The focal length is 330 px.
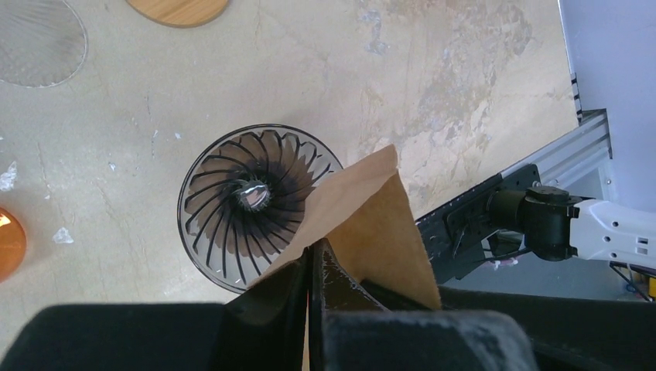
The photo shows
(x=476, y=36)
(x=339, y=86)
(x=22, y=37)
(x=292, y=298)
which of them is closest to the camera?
(x=292, y=298)

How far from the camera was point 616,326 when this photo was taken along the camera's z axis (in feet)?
0.248

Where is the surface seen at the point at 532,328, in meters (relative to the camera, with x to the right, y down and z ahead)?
(0.052, 0.036, 0.086)

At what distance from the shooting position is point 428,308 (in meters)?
0.108

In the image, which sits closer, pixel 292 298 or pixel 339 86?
pixel 292 298

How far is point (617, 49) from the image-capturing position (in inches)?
21.51

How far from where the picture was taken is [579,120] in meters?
0.612

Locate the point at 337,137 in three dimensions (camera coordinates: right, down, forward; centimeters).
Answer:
(0.6, -6.6, 42.9)

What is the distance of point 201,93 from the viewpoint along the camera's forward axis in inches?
14.34

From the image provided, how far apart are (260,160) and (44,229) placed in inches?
10.07

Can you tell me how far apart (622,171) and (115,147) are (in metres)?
0.818

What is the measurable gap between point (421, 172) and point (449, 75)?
147 mm

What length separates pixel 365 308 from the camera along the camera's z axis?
7.7cm

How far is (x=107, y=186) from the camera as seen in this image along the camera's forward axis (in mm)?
343

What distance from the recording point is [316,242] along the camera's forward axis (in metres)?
0.137

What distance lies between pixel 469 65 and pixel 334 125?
9.26 inches

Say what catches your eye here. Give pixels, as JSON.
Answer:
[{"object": "brown paper coffee filter", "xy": [371, 225]}, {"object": "glass dripper", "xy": [233, 216]}]

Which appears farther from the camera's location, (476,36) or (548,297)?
(476,36)
